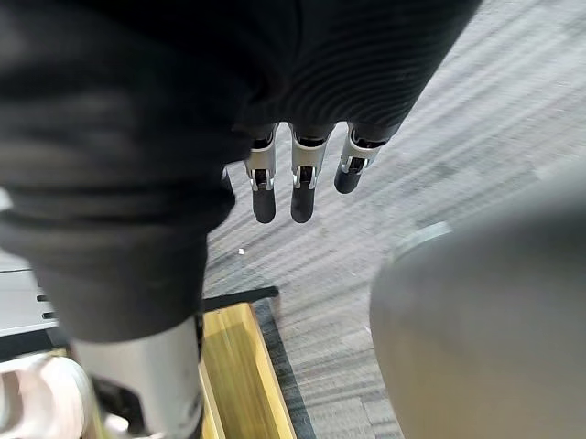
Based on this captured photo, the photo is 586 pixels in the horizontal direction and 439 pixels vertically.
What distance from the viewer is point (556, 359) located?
0.116 metres

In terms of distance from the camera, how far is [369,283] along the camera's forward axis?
603 millimetres

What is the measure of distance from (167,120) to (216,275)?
2.696 feet

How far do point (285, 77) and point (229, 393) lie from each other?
726 mm

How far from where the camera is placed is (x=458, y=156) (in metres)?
0.523

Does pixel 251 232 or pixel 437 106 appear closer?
pixel 437 106

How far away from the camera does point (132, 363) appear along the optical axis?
2.47 inches

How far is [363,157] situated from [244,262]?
67.9 cm

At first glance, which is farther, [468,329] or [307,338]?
[307,338]

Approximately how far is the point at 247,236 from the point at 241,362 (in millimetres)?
320

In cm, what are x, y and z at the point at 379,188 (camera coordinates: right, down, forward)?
(20.3, -9.3, 59.6)

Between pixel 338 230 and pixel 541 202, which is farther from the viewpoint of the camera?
pixel 338 230

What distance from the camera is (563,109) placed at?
0.446 metres

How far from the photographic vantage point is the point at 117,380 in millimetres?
64

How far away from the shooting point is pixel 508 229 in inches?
5.93

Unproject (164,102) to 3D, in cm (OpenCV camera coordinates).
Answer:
(-1.9, -2.0, 4.3)

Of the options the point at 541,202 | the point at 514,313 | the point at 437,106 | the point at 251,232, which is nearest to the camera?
the point at 514,313

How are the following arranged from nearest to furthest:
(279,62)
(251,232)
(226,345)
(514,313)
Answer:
(279,62) → (514,313) → (226,345) → (251,232)

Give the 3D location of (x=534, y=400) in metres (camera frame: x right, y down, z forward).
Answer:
(0.106, 0.072, 0.116)

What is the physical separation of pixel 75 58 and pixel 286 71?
0.038 metres

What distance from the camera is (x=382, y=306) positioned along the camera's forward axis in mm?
165

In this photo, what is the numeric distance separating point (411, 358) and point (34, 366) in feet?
1.303

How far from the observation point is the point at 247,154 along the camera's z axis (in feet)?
0.214
